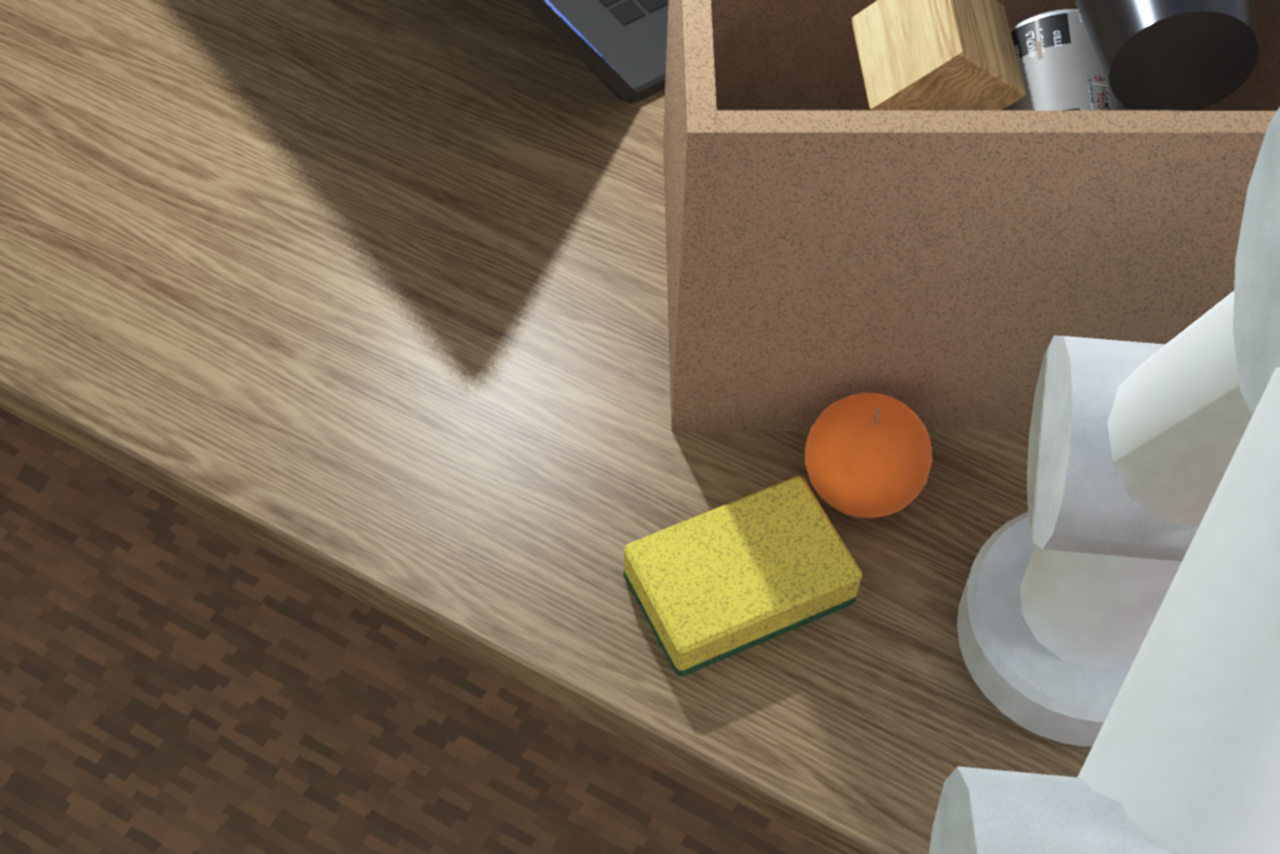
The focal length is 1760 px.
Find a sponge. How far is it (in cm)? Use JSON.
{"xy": [740, 575], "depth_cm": 82.1}
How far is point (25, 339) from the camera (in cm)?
92.6
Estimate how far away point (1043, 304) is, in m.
0.81
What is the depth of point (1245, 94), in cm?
88.1
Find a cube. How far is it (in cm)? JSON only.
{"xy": [937, 55], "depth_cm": 80.2}
